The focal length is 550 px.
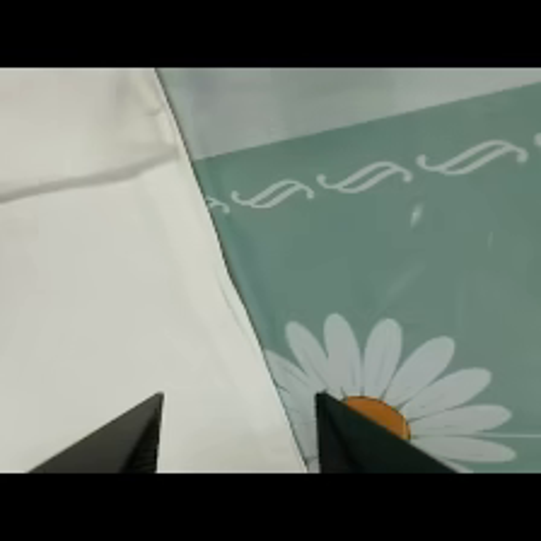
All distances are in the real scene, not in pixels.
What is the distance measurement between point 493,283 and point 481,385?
0.05m

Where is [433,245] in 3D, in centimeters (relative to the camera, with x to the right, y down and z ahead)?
(7.4, -2.1, 20.7)

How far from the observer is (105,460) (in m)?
0.14

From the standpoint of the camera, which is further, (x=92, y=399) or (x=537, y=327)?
(x=92, y=399)

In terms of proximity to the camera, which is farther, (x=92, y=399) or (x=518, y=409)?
(x=92, y=399)

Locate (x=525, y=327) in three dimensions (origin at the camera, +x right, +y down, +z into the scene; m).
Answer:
(0.110, 0.010, 0.210)

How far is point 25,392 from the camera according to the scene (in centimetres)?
33.8

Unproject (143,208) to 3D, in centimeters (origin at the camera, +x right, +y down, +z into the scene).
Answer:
(-4.0, -4.0, 24.2)

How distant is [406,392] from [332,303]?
0.171ft

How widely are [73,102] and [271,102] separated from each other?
85 millimetres

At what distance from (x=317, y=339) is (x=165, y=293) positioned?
7.4 cm

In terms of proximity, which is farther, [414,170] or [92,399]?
[92,399]

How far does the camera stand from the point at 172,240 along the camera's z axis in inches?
9.65

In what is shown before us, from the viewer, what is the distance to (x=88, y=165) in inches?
9.50

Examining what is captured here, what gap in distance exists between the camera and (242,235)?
0.766ft

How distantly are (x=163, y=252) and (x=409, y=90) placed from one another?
0.12 metres

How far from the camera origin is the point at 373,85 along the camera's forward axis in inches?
7.37

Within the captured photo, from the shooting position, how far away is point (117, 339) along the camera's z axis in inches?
11.33

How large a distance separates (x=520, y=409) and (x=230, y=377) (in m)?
0.13

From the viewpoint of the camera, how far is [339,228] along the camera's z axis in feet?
0.71

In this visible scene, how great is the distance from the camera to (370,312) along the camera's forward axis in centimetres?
23.0
